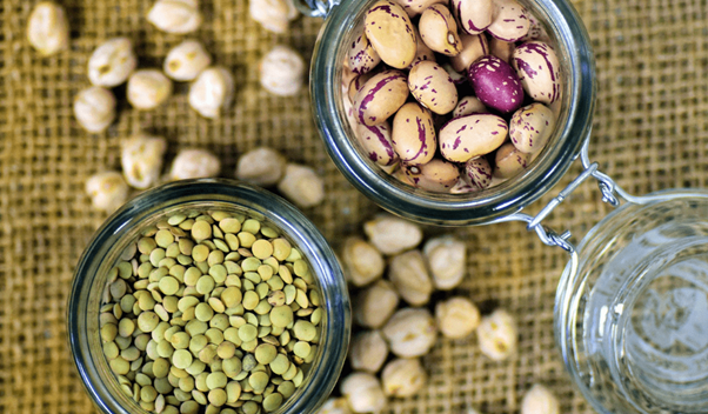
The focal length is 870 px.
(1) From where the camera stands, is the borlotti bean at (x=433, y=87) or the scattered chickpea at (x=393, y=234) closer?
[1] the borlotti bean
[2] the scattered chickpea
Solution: [1] the borlotti bean
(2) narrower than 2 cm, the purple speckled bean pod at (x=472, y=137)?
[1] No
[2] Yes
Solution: [2] Yes
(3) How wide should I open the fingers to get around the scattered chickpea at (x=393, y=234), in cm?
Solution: 1.0 cm
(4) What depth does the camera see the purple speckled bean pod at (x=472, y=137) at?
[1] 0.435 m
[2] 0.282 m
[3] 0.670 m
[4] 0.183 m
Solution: [4] 0.183 m
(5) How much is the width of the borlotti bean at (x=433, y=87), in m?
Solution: 0.008 m
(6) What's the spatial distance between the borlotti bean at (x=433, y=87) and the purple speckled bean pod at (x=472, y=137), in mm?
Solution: 13 mm
